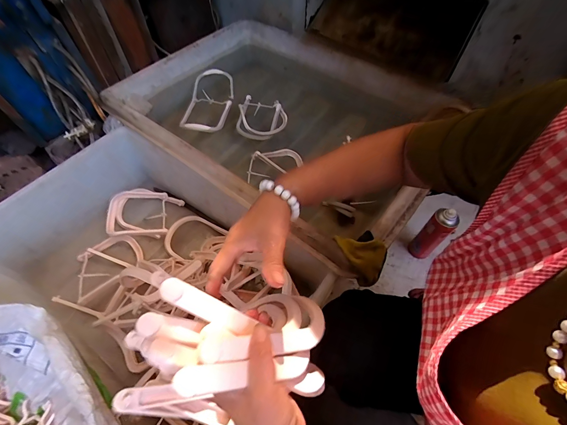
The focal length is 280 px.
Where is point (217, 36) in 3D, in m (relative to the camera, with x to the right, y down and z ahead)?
(-0.325, -0.865, 1.358)

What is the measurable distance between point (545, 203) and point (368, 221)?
2.428 feet

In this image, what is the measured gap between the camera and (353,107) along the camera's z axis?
1.369m

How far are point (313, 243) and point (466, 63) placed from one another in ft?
2.959

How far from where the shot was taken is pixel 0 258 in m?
0.828

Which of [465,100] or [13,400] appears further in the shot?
[465,100]

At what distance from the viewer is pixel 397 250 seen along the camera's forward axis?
37.42 inches

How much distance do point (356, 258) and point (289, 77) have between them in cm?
118.1

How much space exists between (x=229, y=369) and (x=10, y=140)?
52.92 inches

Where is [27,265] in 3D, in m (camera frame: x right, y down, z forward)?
(-0.832, 0.172, 0.899)

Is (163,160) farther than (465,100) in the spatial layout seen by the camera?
No

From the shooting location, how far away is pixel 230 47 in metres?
1.422

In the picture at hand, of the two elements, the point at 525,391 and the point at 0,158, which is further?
the point at 0,158

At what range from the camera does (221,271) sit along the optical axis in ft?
1.077

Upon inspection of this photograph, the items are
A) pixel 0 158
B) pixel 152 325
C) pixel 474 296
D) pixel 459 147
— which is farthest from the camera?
pixel 0 158

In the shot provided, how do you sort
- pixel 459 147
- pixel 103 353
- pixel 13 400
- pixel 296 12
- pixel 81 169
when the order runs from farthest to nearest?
pixel 296 12 → pixel 81 169 → pixel 103 353 → pixel 13 400 → pixel 459 147

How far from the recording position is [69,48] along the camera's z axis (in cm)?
97.4

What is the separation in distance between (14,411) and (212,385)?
58.6cm

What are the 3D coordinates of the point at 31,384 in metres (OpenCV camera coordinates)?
(-0.475, 0.323, 0.520)

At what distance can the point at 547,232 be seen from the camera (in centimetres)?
20.1

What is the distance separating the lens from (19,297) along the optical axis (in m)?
0.749

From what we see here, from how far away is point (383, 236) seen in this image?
0.694m

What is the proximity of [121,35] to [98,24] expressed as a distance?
114 mm
